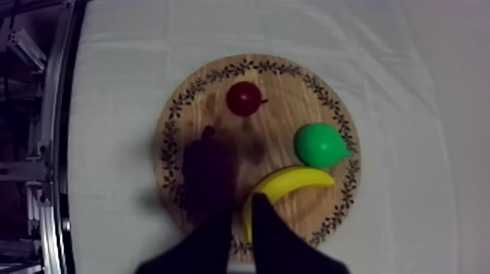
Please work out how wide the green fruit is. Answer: 6 cm.
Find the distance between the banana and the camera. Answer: 36 cm.
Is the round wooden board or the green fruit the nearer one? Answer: The green fruit.
